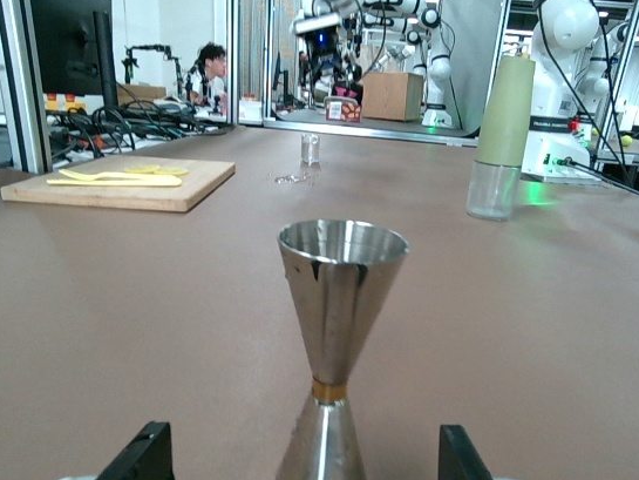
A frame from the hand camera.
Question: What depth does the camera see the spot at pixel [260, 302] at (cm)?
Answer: approx. 37.1 centimetres

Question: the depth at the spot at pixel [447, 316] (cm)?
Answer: approx. 36.8 centimetres

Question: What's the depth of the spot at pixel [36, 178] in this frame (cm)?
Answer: approx. 65.5 centimetres

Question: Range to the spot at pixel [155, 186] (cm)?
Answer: approx. 65.9 centimetres

